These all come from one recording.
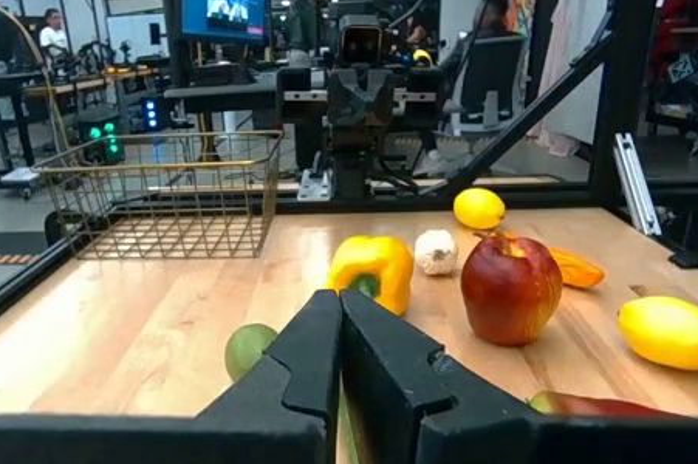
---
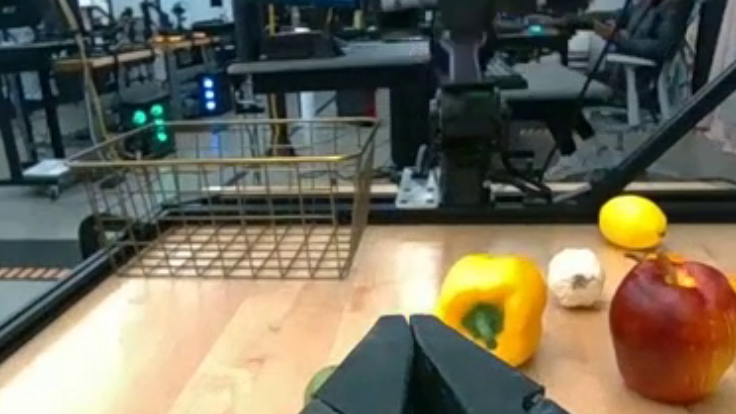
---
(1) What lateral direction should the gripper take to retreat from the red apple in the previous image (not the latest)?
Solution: Left
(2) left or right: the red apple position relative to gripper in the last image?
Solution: Right
